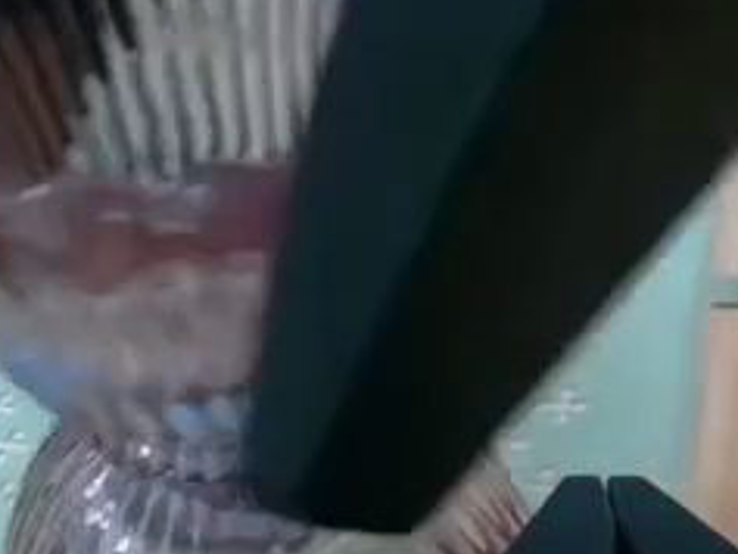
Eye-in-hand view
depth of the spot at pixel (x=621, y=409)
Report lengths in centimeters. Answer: 15.2
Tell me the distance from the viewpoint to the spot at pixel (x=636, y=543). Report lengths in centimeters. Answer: 8.4
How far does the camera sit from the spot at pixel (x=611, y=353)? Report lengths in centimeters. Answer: 16.2
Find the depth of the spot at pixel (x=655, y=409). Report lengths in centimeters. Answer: 15.0
